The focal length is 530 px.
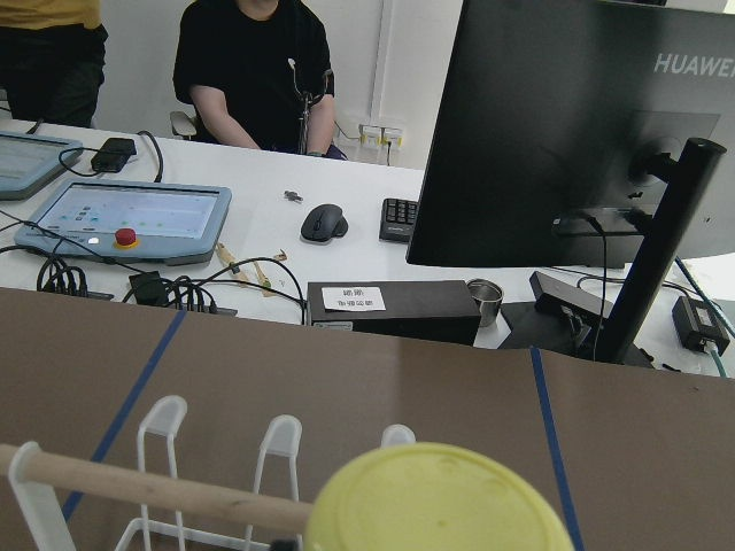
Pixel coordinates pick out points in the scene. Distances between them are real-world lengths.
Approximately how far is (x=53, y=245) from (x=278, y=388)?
497mm

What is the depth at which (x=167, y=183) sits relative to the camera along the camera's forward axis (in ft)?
3.401

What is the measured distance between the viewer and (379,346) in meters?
0.583

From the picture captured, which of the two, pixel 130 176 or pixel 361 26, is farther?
pixel 361 26

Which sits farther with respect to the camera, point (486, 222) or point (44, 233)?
point (44, 233)

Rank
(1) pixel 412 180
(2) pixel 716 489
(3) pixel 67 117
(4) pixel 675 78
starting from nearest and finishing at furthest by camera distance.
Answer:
1. (2) pixel 716 489
2. (4) pixel 675 78
3. (1) pixel 412 180
4. (3) pixel 67 117

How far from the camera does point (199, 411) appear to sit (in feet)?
1.602

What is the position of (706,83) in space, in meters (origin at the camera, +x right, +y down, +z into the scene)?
(0.362, -0.204, 0.566)

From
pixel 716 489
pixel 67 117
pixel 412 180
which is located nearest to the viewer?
pixel 716 489

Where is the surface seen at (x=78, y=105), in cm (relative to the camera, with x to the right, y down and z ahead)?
(-79.4, -46.2, 145.0)

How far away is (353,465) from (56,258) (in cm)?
65.6

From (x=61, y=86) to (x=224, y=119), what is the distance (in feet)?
1.410

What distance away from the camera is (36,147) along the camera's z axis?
3.450ft

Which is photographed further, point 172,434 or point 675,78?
point 675,78

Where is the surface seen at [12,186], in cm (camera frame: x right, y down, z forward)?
(-62.1, -15.2, 92.1)

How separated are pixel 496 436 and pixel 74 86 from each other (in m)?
1.478

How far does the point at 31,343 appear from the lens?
1.747ft

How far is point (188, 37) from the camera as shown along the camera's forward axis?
1.573 meters

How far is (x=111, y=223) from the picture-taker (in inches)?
33.85

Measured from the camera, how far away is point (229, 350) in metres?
0.554

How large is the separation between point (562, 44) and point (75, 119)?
4.522ft

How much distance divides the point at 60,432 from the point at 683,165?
0.652m

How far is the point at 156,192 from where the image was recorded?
3.126 ft
